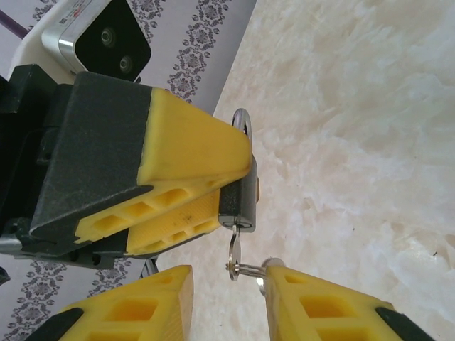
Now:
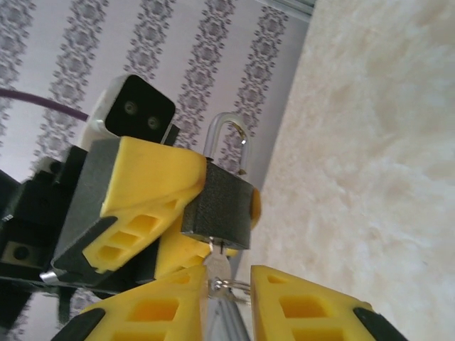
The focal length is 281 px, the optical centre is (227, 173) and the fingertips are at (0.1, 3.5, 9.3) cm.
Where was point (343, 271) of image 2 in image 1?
[275, 239]
